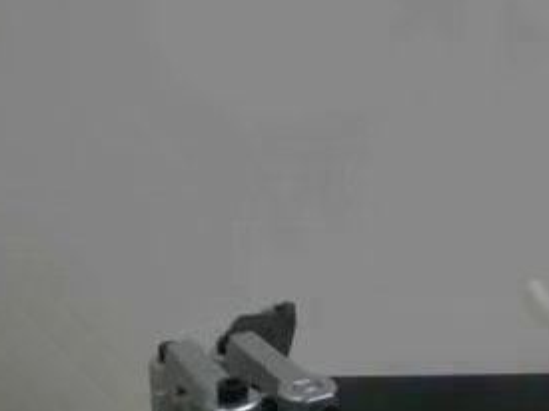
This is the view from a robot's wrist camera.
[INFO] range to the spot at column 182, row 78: 58.4 centimetres.
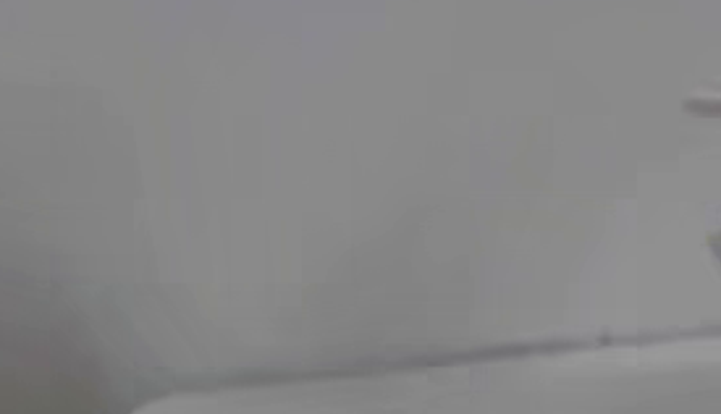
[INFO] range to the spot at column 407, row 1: 61.1 centimetres.
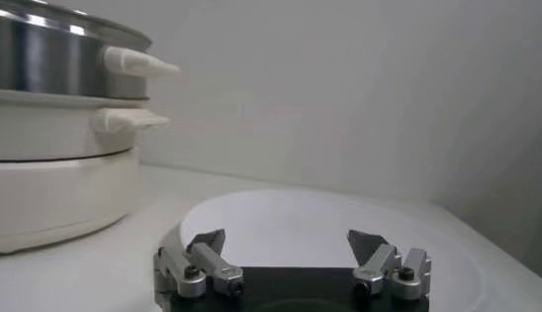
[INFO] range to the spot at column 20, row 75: 26.1 centimetres.
